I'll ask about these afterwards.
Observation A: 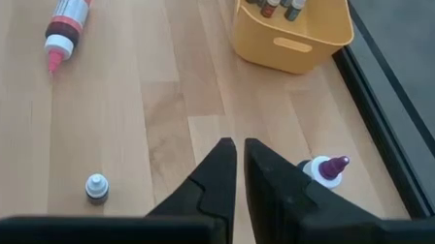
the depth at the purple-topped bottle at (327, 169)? ~25.8 cm
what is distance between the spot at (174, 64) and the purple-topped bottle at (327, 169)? ~21.9 cm
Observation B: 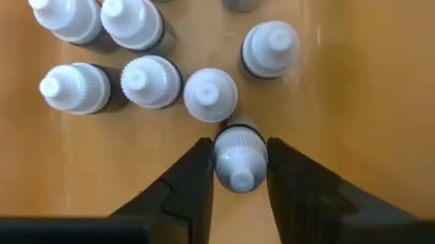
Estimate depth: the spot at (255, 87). ~12.7 cm
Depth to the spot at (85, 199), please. ~13.5 cm
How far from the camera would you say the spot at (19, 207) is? ~11.6 cm
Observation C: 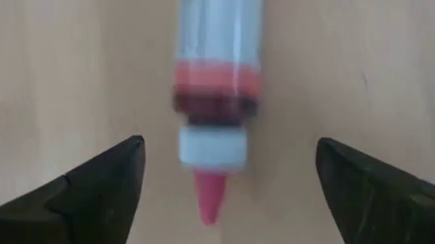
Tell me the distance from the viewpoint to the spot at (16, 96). ~17.2 cm
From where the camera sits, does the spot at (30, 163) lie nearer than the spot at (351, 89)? nope
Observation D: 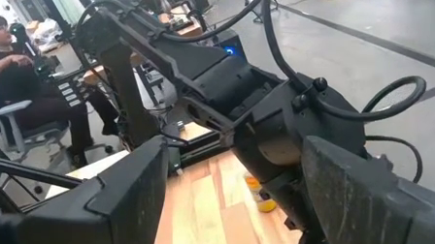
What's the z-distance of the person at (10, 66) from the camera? ~203.6 cm
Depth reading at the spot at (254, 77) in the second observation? ~12.6 cm
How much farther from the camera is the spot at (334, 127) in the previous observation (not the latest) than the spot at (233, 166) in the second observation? 4.6 cm
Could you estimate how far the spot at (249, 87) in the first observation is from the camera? ~40.4 cm
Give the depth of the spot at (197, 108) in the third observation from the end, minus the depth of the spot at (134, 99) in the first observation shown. -25.4 cm
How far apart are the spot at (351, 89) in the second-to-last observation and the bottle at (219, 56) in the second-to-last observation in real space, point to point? ~5.8 cm
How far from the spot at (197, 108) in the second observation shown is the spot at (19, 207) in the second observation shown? ~8.1 cm
